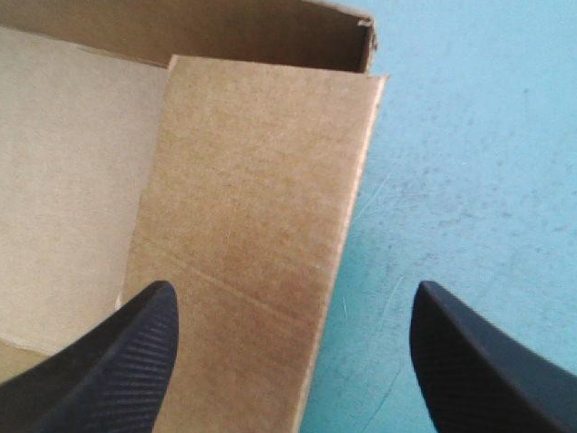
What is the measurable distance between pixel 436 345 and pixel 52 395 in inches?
3.07

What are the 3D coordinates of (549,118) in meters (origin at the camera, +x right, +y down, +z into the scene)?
(0.146, -0.055, 0.253)

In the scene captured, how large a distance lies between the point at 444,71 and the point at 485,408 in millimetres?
214

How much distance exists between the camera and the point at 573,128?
252mm

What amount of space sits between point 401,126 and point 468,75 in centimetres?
4.7

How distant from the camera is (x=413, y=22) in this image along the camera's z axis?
0.254 m

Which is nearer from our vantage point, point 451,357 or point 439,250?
point 451,357

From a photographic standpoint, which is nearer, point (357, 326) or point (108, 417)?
point (108, 417)

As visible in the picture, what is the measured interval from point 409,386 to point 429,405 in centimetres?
16.2

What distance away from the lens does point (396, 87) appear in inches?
10.08

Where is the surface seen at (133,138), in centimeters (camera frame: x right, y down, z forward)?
(-9.0, -4.6, 26.2)

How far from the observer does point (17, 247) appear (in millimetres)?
266

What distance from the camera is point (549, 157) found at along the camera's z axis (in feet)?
0.832

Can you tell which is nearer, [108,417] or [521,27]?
[108,417]

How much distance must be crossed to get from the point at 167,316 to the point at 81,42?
20.8cm

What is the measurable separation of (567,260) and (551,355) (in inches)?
2.13

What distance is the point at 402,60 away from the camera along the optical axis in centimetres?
25.5

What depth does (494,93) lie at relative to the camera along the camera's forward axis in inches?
9.98

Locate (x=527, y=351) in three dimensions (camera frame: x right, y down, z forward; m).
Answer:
(0.045, 0.025, 0.087)

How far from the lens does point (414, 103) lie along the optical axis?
25.6 centimetres

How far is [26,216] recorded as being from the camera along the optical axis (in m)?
0.265
